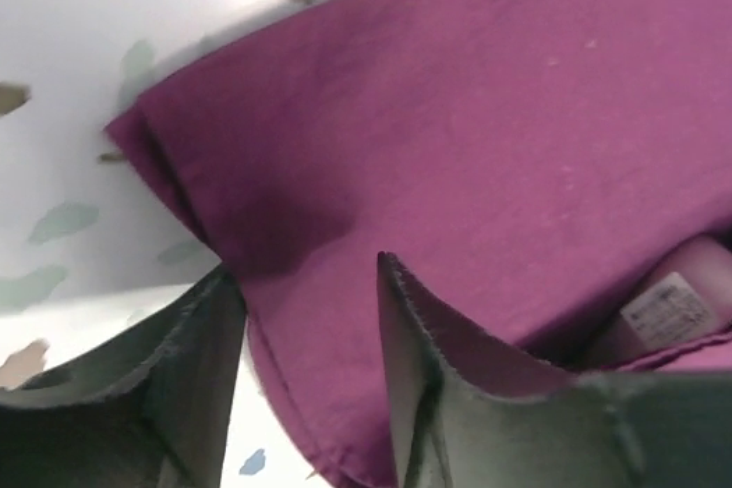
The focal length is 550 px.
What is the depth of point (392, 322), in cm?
10.9
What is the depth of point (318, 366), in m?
0.20
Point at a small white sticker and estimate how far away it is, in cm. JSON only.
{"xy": [669, 314], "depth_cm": 29.1}
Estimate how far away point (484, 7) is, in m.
0.13
